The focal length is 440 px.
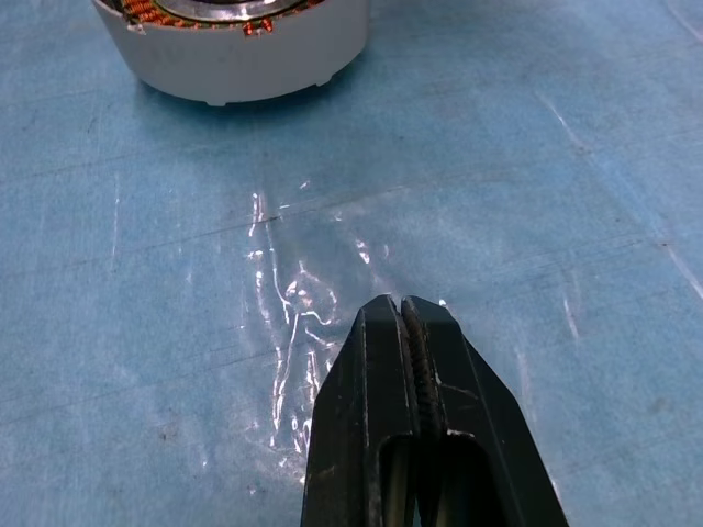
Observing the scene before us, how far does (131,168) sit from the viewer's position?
0.14 meters

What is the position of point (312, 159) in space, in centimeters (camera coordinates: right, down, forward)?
(-1.1, -3.4, 14.0)

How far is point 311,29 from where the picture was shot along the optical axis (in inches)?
4.93

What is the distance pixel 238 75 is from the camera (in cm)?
12.7

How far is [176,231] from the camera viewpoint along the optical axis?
0.13m

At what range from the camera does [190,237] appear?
12.6 centimetres

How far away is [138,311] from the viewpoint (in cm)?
11.5

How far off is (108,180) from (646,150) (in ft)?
0.57

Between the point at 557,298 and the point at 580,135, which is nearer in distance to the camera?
the point at 557,298

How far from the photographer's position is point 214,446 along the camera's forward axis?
9.9 centimetres

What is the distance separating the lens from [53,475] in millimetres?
96

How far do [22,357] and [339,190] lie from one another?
3.79 inches

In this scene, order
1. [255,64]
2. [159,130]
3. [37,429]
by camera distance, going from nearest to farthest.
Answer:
1. [37,429]
2. [255,64]
3. [159,130]

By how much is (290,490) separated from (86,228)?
0.312 ft

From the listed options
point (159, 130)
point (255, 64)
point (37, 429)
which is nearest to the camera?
point (37, 429)

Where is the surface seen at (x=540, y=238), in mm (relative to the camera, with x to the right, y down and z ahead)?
(56, -7, 125)

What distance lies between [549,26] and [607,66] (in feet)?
0.10

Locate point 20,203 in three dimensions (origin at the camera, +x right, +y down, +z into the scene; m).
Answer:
(-0.102, -0.019, 0.134)

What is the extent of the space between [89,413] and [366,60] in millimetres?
145

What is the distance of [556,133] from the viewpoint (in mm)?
144

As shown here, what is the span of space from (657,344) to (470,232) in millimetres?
55

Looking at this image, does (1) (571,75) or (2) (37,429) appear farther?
(1) (571,75)

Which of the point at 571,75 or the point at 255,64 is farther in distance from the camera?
the point at 571,75
